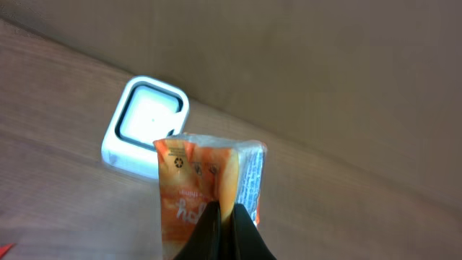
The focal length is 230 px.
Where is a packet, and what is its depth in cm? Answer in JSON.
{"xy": [211, 166], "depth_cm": 9.0}
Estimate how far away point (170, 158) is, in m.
0.10
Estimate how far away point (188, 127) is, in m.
0.41
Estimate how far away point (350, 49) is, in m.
0.27
